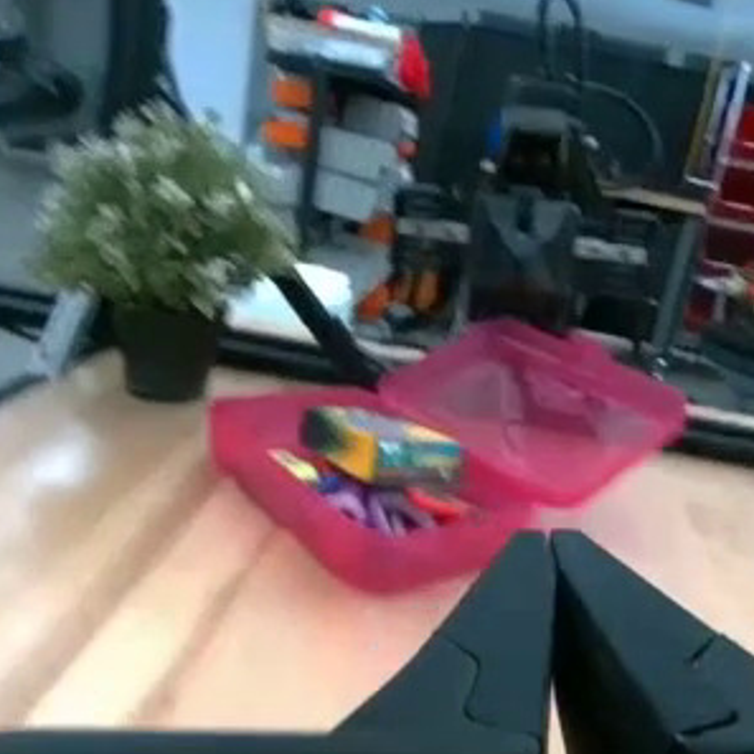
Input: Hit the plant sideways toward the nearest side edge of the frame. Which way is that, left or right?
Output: Left.
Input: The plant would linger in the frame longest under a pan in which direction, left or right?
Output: Left.
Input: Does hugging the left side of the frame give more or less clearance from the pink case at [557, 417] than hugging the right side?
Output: More.
